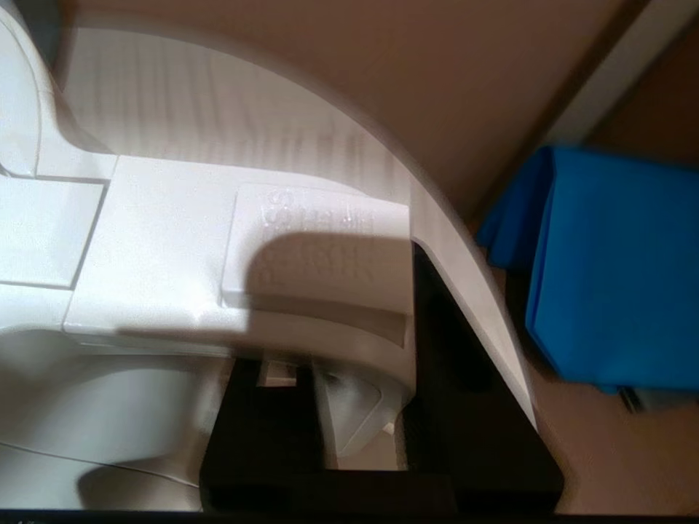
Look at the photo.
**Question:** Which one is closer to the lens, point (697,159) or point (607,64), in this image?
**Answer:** Point (607,64).

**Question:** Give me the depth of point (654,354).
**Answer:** 0.521 m.

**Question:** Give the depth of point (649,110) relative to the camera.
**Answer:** 0.525 m.

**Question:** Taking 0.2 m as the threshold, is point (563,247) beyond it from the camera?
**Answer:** Yes.

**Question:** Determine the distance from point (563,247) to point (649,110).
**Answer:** 0.193 m.

